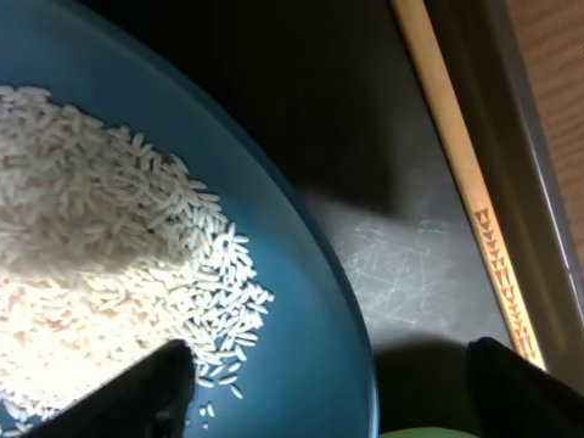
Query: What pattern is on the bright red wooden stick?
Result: The stick is light tan, with dark arrow-like marks.
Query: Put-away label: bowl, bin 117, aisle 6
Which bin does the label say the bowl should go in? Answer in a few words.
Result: Bin 117
Query: what is distance of the spot seen at [422, 254] to the camera
Report lengths in cm. Roughly is fine.
Result: 13 centimetres.
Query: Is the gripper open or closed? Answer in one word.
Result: Open
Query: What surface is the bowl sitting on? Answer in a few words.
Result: A dark, scratched tray
